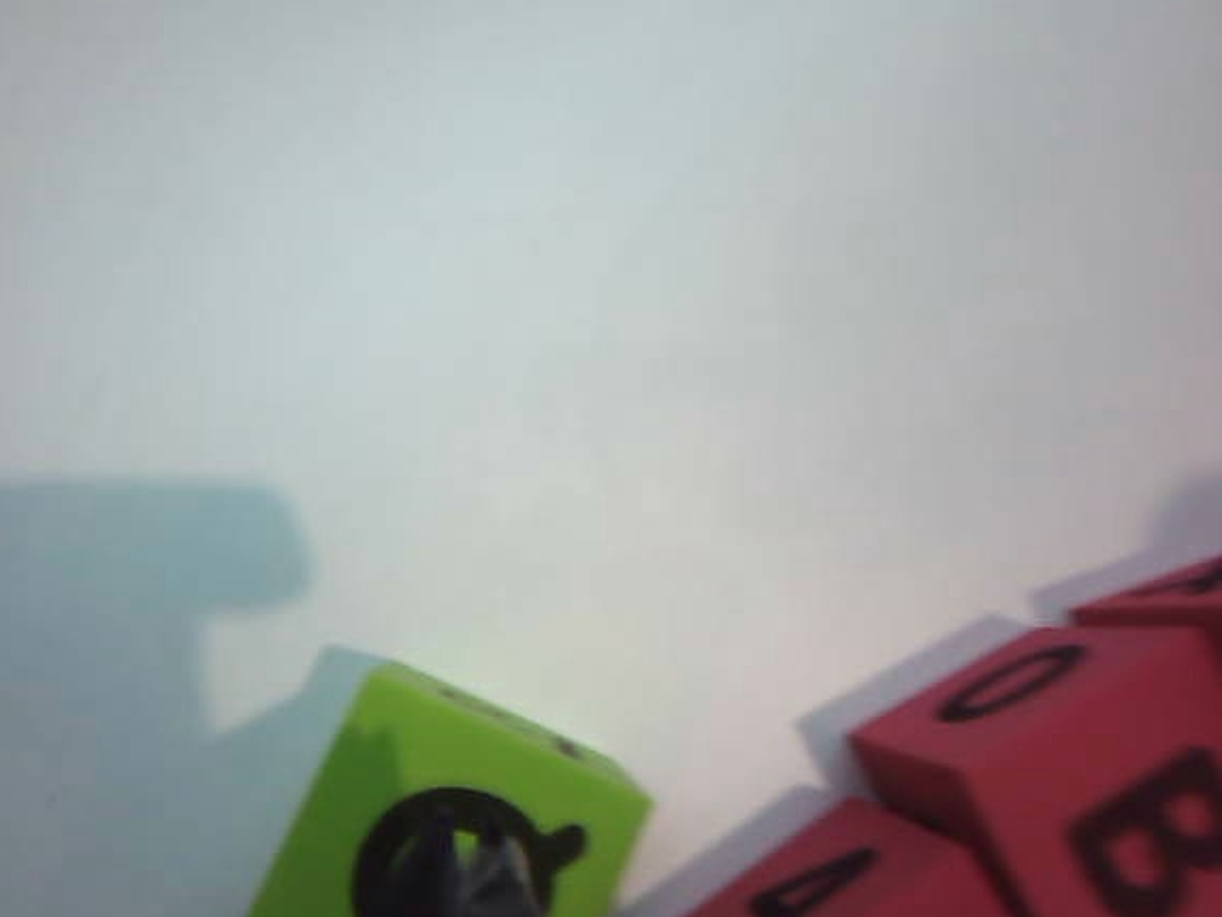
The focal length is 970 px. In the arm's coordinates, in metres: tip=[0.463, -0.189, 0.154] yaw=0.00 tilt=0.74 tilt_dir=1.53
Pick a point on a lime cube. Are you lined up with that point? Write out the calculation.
Lime cube: at (316, 856)
Going straight down, the gripper lands at: (482, 791)
Gap right in the picture ≈ -0.025 m
Gap up in the picture ≈ -0.010 m
Picture right, in the arm's axes = (cos(yaw), sin(yaw)) = (cos(0.00), sin(0.00)) = (1.000, 0.000)
Picture up, in the arm's axes = (-sin(yaw), cos(yaw)) = (0.000, 1.000)
Move = gap right * picture right + gap up * picture up = -0.025 * (1.000, 0.000) + (-0.010) * (0.000, 1.000) = (-0.025, -0.010) m
Target = tip + move = (0.463, -0.189) + (-0.025, -0.010) = (0.438, -0.199) m
Length of the move = sqrt((-0.025)^2 + (-0.010)^2) = 0.027 m
Lined up (within 0.02 m)? 0.027 >= 0.02, so no
